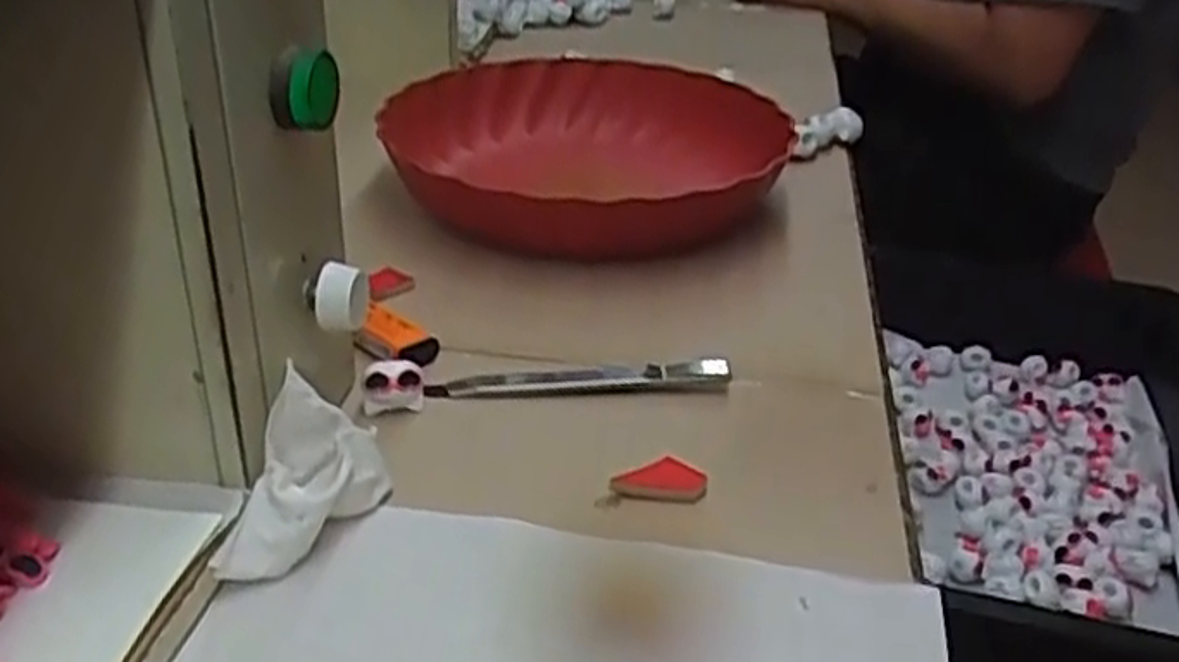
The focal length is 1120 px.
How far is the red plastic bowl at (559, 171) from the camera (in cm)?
64.4
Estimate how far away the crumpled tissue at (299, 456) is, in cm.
39.0
